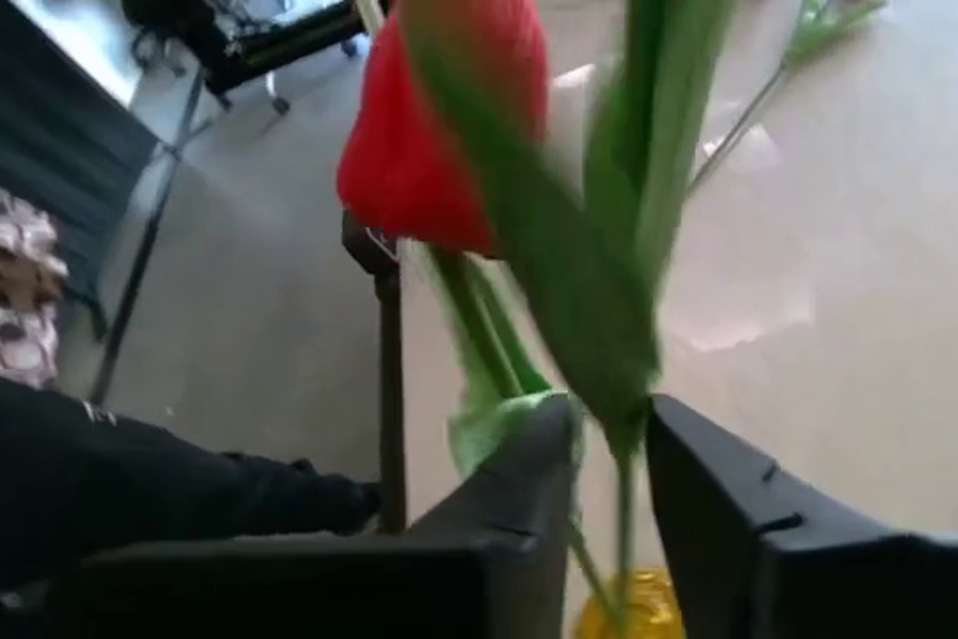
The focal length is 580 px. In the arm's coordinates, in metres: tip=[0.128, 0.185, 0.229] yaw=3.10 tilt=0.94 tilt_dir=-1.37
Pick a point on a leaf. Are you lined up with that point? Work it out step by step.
Leaf: at (666, 192)
Going straight down, the gripper lands at: (620, 417)
Gap right in the picture ≈ 0.016 m
Gap up in the picture ≈ 0.031 m
Picture right, in the arm's axes = (cos(yaw), sin(yaw)) = (cos(3.10), sin(3.10)) = (-0.999, 0.042)
Picture up, in the arm's axes = (-sin(yaw), cos(yaw)) = (-0.042, -0.999)
Move = gap right × picture right + gap up × picture up = 0.016 × (-0.999, 0.042) + 0.031 × (-0.042, -0.999) = (-0.017, -0.030) m
Goal = tip + move = (0.128, 0.185) + (-0.017, -0.030) = (0.111, 0.155) m
Distance to move = √((-0.017)² + (-0.030)²) = 0.034 m
Lined up (within 0.02 m)? 0.034 ≥ 0.02, so no
